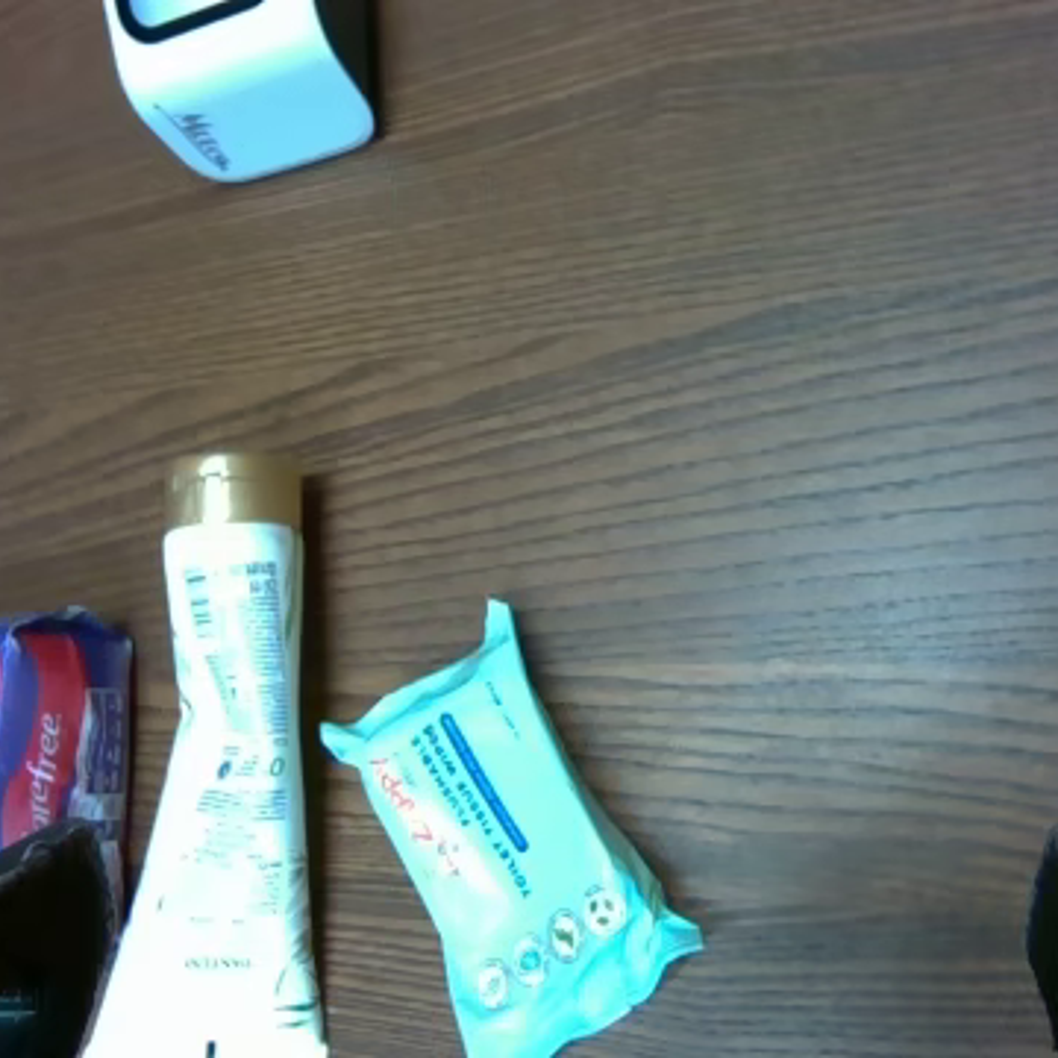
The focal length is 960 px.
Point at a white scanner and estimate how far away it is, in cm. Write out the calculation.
Pixel: (242, 72)
Opposite edges: (127, 91), (368, 91)
Size in pixels = 368 − 127 = 241 px
True size ≈ 9.3 cm
Distance from the camera = focal length × true size ÷ size in pixels = 960 × 9.3 ÷ 241 = 37.0 cm
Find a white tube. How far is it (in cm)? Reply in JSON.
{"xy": [210, 994], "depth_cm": 30.9}
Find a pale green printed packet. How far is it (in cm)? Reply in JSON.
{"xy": [562, 930], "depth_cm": 28.0}
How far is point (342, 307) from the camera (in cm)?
38.4
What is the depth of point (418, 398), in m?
0.36
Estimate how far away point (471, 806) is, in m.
0.30
